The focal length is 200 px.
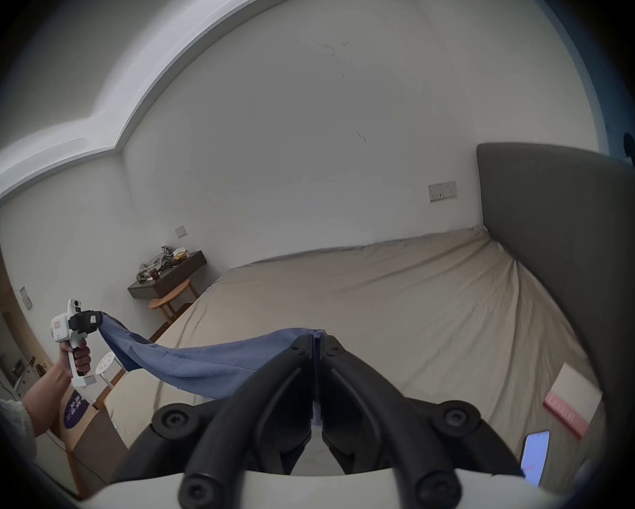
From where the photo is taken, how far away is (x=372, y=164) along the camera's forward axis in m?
1.029

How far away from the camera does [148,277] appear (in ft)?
4.787

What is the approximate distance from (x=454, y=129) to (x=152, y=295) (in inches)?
97.41

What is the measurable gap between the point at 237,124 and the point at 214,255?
3.798 feet

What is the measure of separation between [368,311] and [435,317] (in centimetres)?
25.2

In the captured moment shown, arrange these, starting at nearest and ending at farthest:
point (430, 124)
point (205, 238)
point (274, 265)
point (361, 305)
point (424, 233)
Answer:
point (361, 305) → point (430, 124) → point (424, 233) → point (274, 265) → point (205, 238)

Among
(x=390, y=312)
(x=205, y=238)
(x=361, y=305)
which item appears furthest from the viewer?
(x=205, y=238)

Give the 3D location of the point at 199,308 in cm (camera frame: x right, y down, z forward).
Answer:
(-78.4, 36.1, 114.6)

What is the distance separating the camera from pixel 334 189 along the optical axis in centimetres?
115.4

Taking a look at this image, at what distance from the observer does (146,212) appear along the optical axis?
1717 mm

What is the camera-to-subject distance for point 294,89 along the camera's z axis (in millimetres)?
911

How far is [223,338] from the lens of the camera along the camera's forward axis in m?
0.807

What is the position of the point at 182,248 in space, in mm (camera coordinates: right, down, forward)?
(-1282, -58, 1608)

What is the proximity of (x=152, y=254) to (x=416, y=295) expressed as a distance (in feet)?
8.824

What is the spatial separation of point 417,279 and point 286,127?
1.100 m

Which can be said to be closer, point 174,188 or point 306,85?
point 306,85

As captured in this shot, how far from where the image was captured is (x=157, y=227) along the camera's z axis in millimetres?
1763

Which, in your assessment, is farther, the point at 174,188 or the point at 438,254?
the point at 174,188

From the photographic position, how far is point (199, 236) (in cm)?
163.1

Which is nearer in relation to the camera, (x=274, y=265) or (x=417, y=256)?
(x=417, y=256)

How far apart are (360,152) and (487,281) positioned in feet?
2.976

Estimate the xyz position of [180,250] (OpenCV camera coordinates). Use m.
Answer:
(-1.292, -0.041, 1.587)

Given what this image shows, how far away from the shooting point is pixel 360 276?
0.950m
